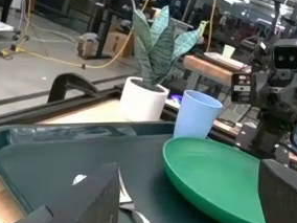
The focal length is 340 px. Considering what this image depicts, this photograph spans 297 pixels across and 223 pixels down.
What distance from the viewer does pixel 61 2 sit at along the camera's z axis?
5.208 m

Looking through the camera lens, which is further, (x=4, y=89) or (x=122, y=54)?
(x=122, y=54)

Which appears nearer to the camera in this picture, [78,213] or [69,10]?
[78,213]

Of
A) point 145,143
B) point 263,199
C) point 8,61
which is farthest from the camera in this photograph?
point 8,61

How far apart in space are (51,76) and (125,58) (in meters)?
1.602

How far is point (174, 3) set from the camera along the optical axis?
4.687 meters

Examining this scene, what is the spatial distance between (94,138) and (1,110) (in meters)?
2.158

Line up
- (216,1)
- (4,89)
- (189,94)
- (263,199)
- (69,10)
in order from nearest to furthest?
(263,199) → (189,94) → (4,89) → (216,1) → (69,10)

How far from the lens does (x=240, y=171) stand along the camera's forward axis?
0.598m

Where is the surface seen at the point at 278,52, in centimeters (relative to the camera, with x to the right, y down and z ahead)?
(22.9, -10.3, 58.9)

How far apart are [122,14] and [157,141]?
3931mm

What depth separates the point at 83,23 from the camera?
5.207m

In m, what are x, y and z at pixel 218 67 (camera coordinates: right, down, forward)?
(0.432, -0.267, 2.062)

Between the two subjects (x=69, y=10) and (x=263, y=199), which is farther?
(x=69, y=10)

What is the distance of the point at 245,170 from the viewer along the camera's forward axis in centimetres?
60.0

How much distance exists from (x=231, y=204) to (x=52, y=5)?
530.8 centimetres

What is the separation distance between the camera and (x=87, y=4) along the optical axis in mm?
5127

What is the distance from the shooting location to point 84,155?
19.79 inches

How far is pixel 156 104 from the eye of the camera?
0.714 m

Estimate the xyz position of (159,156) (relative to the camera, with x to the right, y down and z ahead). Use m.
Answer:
(0.020, 0.078, 0.587)

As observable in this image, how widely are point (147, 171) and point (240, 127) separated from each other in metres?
0.466

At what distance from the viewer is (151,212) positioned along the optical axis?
42.2cm

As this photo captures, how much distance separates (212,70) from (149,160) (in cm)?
154.0
